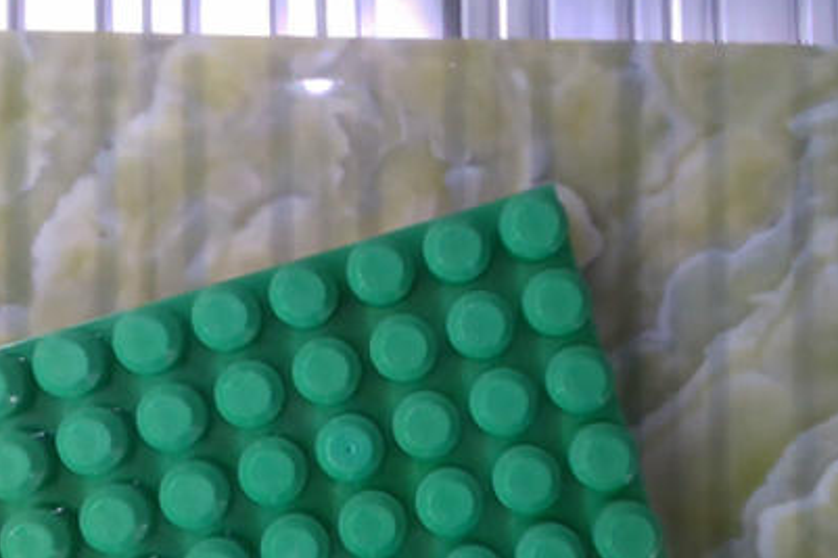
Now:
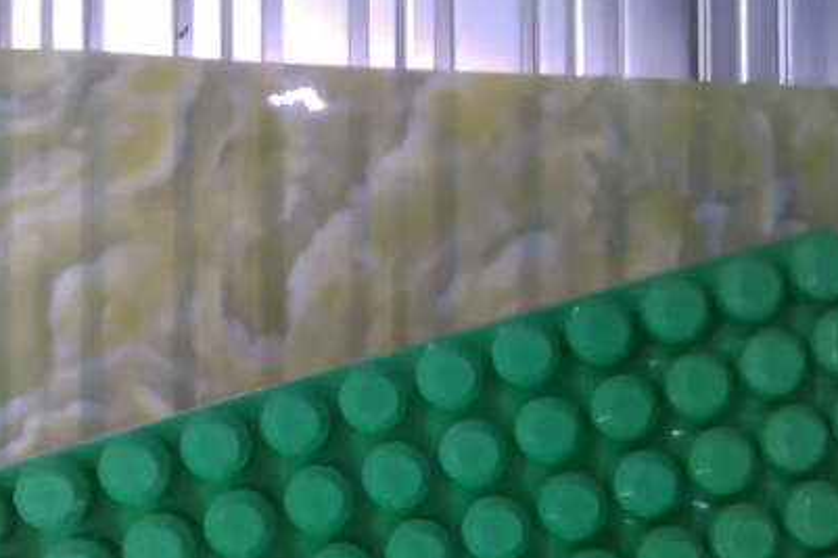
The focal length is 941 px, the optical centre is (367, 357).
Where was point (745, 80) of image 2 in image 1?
[503, 37]
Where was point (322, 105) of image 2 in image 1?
[67, 71]
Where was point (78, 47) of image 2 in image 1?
out of view
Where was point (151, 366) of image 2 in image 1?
out of view
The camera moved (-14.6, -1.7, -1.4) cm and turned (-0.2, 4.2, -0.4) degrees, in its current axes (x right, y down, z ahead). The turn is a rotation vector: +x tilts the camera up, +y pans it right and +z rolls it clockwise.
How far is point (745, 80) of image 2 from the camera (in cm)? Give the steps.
In image 1: (503, 37)
Lens distortion: small
Corrected for the turn = (503, 37) rotated by (0.2, -4.2, 0.4) degrees = (436, 37)
Shift in x = 436 - 745 = -309 px
Pixels from centre = 436 - 367 = 69 px
Depth = (focal length * move right - pixels from centre * move ahead) / shift = (941 * (-14.6) - 69 * (-1.4)) / (-309) = (-13738.6 - (-96.6)) / (-309) = -13642 / (-309) = 44.1 cm
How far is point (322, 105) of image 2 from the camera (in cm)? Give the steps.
In image 1: (67, 71)
Lens distortion: small
Corrected for the turn = (67, 71) rotated by (0.2, -4.2, 0.4) degrees = (-9, 57)
Shift in x = -9 - 322 = -331 px
Pixels from centre = -9 - 367 = -376 px
Depth = (focal length * move right - pixels from centre * move ahead) / shift = (941 * (-14.6) - (-376) * (-1.4)) / (-331) = (-13738.6 - 526.4) / (-331) = -14265 / (-331) = 43.1 cm
